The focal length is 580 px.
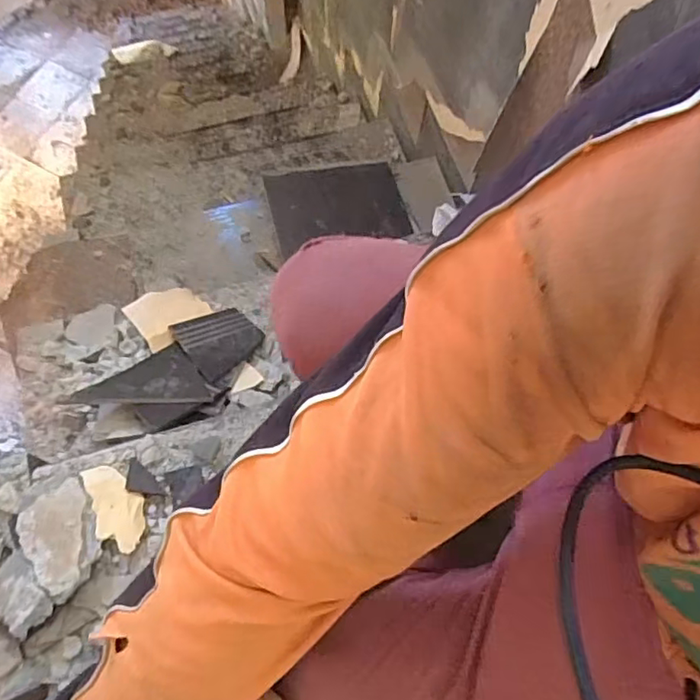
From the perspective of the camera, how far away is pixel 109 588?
2.210ft

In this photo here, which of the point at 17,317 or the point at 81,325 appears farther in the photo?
the point at 17,317

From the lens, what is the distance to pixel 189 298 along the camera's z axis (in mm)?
999

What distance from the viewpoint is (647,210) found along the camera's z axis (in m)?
0.154

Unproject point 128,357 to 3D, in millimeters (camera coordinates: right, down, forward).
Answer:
(-347, 11, 904)

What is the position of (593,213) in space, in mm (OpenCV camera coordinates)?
(68, -38, 162)

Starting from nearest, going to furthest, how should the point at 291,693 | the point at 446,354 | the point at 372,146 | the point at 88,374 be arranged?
the point at 446,354, the point at 291,693, the point at 88,374, the point at 372,146

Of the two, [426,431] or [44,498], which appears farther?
[44,498]

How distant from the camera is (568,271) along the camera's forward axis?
167 mm

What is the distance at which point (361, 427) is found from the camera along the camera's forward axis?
229mm

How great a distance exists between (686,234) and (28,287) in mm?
1325

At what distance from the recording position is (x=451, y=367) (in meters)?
0.202

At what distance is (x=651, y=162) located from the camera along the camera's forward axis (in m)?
0.152

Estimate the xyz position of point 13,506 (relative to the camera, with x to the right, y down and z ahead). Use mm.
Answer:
(-415, 193, 712)

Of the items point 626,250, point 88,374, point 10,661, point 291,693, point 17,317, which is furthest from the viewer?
point 17,317

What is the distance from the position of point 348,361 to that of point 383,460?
0.154 feet

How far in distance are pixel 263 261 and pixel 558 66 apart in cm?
68.5

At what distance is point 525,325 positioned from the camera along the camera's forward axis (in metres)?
0.179

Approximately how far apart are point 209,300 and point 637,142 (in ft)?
3.022

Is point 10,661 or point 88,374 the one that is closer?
point 10,661

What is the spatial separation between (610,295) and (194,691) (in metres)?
0.254

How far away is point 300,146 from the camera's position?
1.487 metres

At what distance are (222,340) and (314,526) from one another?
733 millimetres
